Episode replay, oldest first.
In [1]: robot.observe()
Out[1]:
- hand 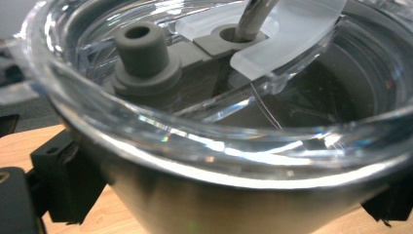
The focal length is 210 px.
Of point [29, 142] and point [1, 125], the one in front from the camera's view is point [29, 142].
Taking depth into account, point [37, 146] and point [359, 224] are 51.6 cm apart.
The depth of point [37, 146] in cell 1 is 35.7 cm.
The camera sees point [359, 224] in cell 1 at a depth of 29.2 cm.
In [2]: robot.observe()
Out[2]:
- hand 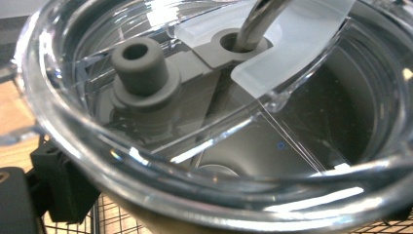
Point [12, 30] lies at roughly 129.3 cm from the camera.
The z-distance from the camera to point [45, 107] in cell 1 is 130.1 cm.
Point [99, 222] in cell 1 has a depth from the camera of 27.7 cm.
